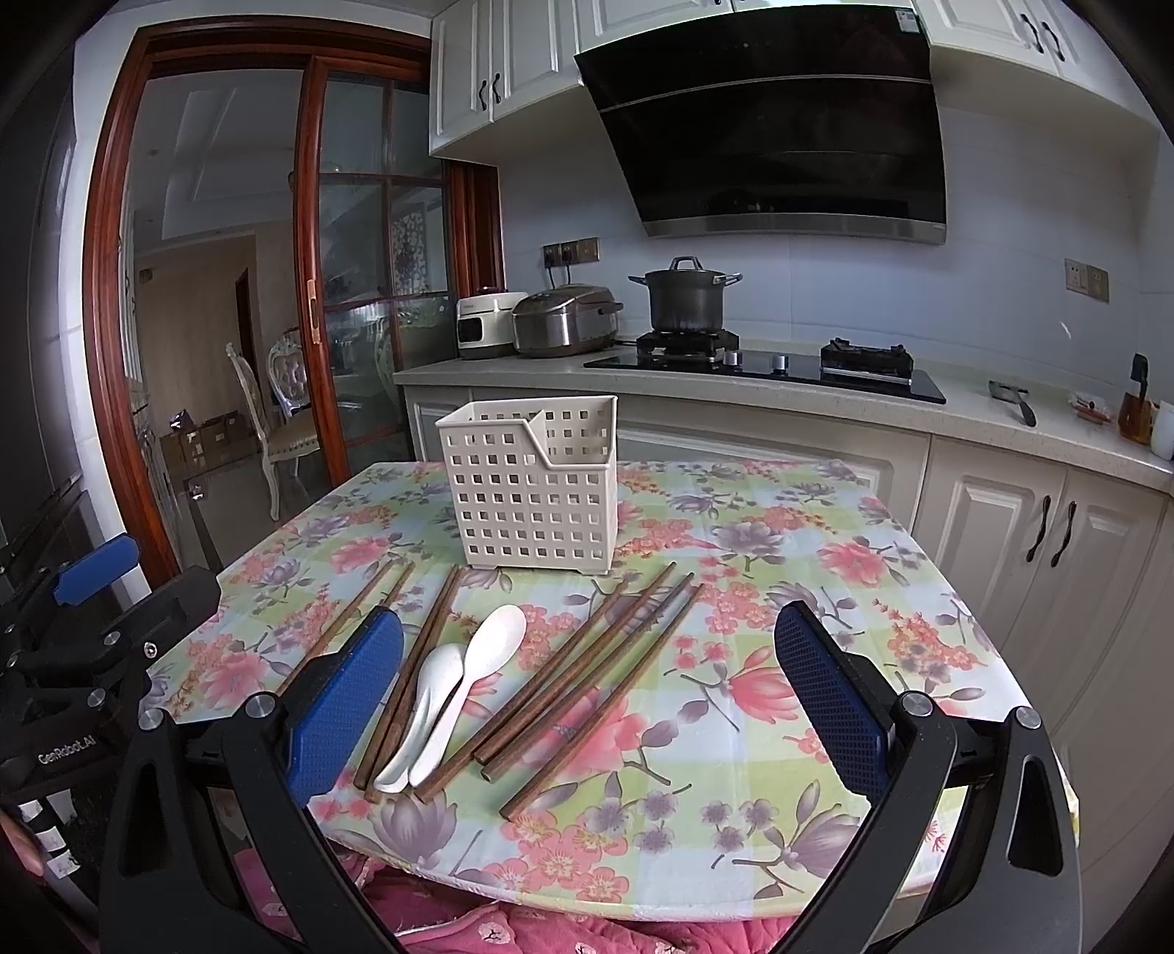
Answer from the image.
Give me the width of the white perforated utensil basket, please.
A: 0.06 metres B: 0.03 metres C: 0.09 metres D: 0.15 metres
D
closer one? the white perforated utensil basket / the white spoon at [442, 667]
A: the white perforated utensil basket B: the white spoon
B
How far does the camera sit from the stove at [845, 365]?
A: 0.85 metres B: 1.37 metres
A
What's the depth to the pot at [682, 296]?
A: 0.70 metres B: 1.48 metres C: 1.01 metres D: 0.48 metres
C
